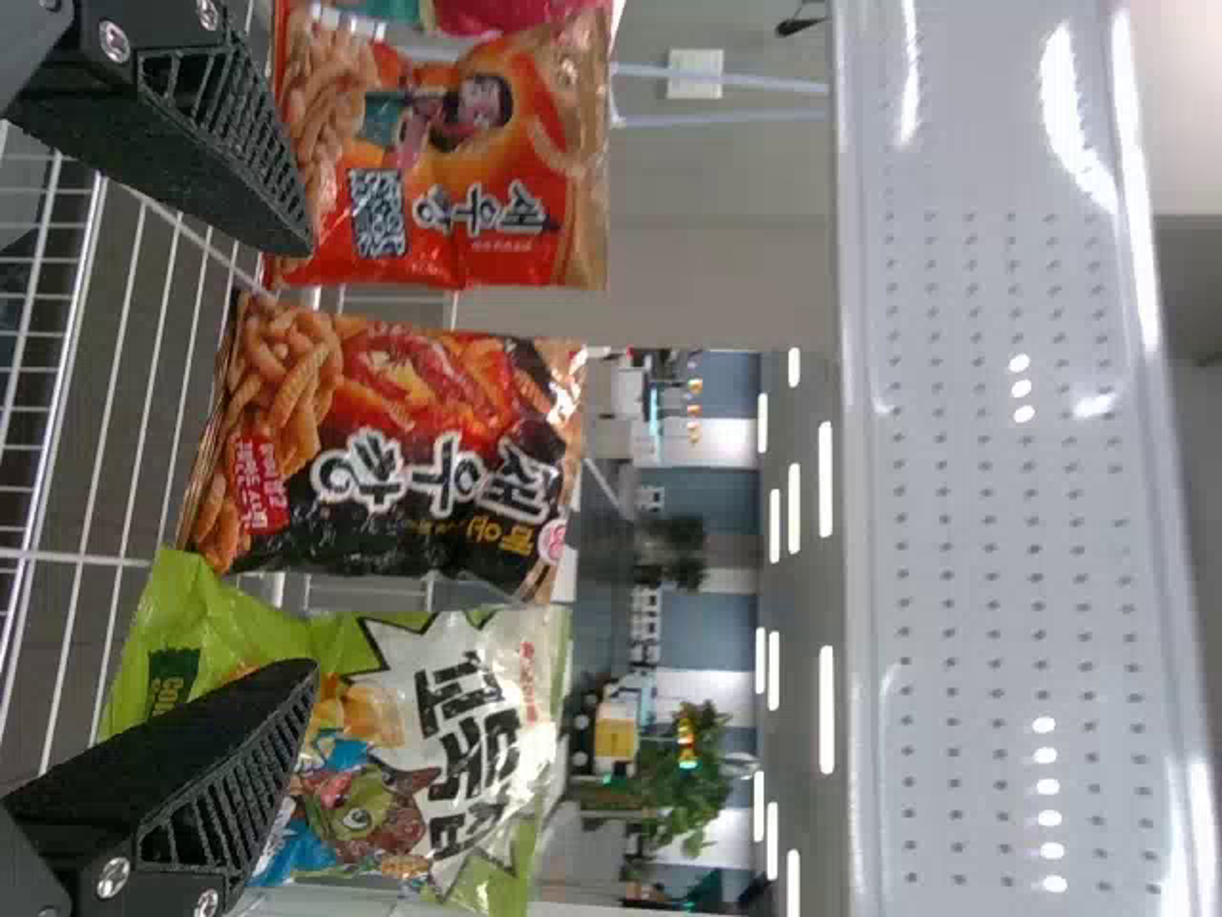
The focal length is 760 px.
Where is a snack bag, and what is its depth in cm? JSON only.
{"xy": [371, 447], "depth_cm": 39.0}
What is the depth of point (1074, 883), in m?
0.393
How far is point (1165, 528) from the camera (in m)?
0.425
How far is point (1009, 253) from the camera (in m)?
0.464
